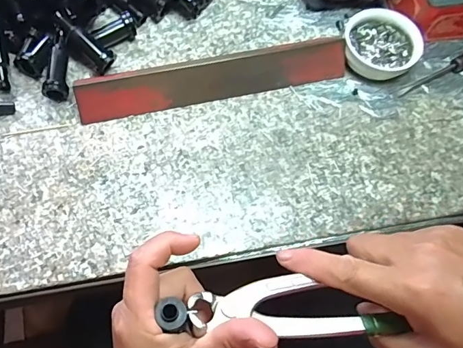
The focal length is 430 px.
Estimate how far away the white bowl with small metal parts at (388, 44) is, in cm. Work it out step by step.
Edge pixels: (344, 44), (424, 44)
Physical size ≈ 7.8 cm
Size in the image = 424 − 344 = 80 px
Depth = focal length × physical size ÷ size in the image = 430 × 7.8 ÷ 80 = 41.9 cm
